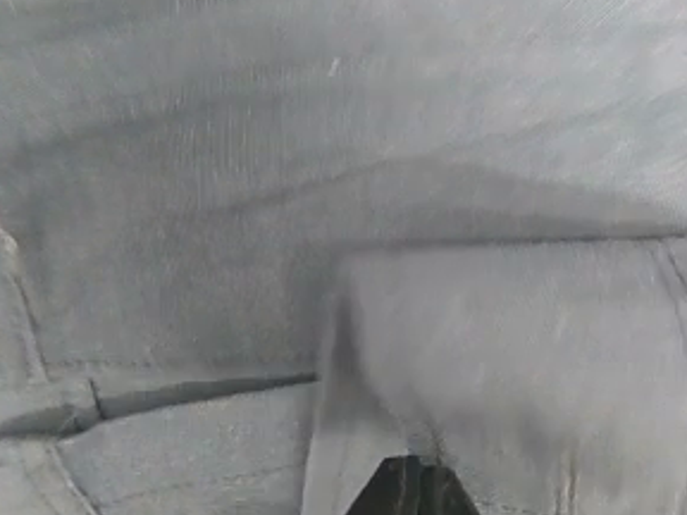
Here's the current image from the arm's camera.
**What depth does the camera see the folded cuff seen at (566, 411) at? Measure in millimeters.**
147mm

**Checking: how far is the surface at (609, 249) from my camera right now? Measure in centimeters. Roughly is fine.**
15cm

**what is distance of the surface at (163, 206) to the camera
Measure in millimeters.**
151mm

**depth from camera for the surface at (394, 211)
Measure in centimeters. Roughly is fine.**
15cm

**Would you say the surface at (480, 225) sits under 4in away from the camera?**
No

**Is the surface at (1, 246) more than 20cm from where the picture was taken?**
No

